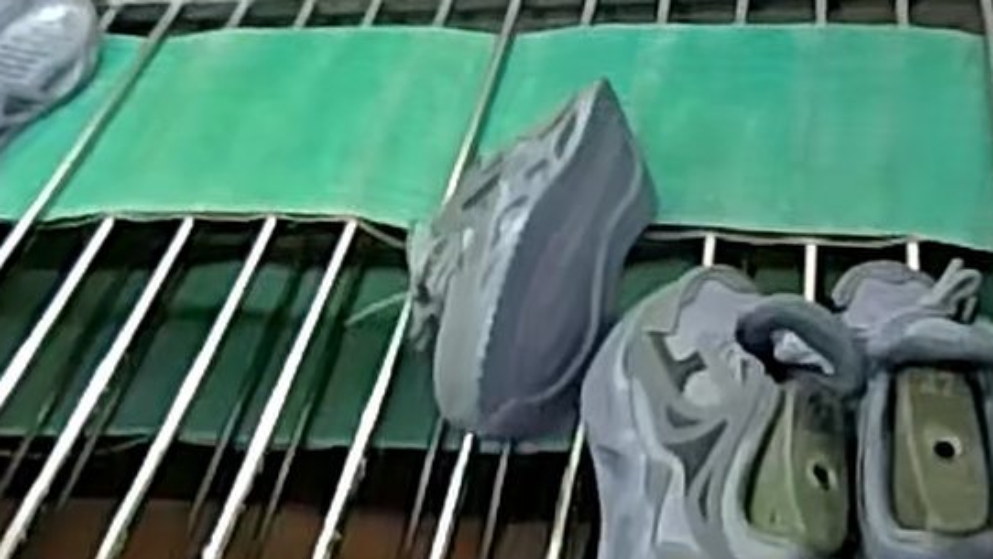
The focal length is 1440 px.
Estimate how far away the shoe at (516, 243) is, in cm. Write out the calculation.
Opposite edges: (607, 83), (474, 440)
Real span parallel to the image plane ≈ 26.0 cm
Span in the image = √((607 - 474)² + (440 - 83)²) = 381 px
Depth = focal length × real span / span in the image = 1440 × 26.0 / 381 = 98.3 cm
